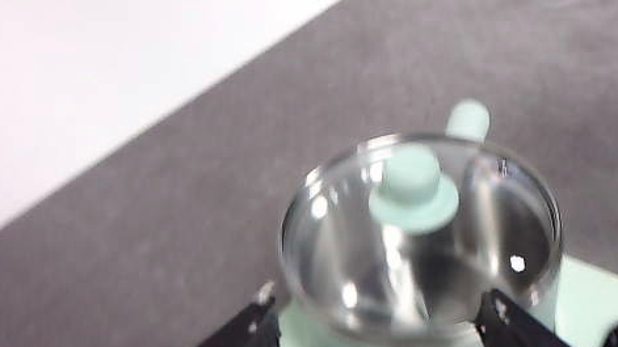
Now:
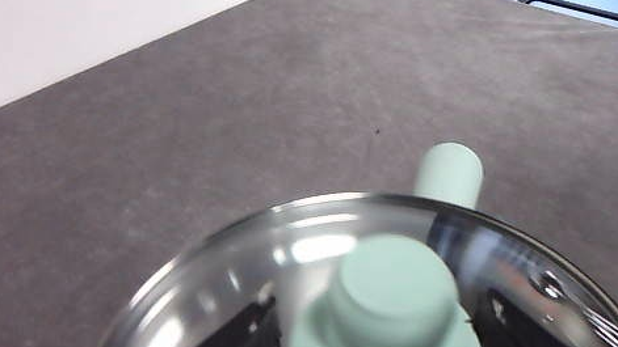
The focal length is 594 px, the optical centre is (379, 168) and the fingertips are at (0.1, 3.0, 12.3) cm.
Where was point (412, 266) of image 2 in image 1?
[419, 157]
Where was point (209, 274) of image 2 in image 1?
[333, 180]
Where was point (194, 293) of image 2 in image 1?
[328, 188]
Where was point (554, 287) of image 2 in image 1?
[505, 172]
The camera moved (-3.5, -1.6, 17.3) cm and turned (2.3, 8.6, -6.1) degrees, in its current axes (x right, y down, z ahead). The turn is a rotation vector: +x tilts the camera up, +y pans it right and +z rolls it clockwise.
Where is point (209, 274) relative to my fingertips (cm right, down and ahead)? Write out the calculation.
Same point in image 1: (333, 180)
Lens distortion: small
Corrected for the turn = (333, 180) rotated by (-2.3, -8.6, 6.1) degrees = (239, 195)
Shift in y = 195 - 274 = -79 px
Pixels from centre = 195 - 168 = 27 px
Depth = (focal length * move down - pixels from centre * move ahead) / shift = (594 * (-1.6) - 27 * 17.3) / (-79) = (-950.4 - 467.1) / (-79) = -1417.5 / (-79) = 17.9 cm
Right of the camera = (x - centre x) * depth / focal length = (209 - 379) * 17.9 / 594 = -5.1 cm
Down from the camera = (y - centre y) * depth / focal length = (274 - 168) * 17.9 / 594 = 3.2 cm
Offset = (right, down, depth) - fingertips = (-5.1, 3.2, 17.9) - (0.1, 3.0, 12.3) = (-5.2, 0.2, 5.6) cm
Between the fingers? no
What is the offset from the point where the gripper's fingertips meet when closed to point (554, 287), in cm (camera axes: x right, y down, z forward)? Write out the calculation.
Same point in image 1: (505, 172)
Lens distortion: small
Corrected for the turn = (505, 172) rotated by (-2.3, -8.6, 6.1) degrees = (412, 204)
Shift in x = 412 - 554 = -142 px
Pixels from centre = 412 - 379 = 33 px
Depth = (focal length * move right - pixels from centre * move ahead) / shift = (594 * (-3.5) - 33 * 17.3) / (-142) = (-2079 - 570.9) / (-142) = -2649.9 / (-142) = 18.7 cm
Right of the camera = (x - centre x) * depth / focal length = (554 - 379) * 18.7 / 594 = 5.5 cm
Down from the camera = (y - centre y) * depth / focal length = (287 - 168) * 18.7 / 594 = 3.7 cm
Offset = (right, down, depth) - fingertips = (5.5, 3.7, 18.7) - (0.1, 3.0, 12.3) = (5.4, 0.7, 6.4) cm
Between the fingers? no
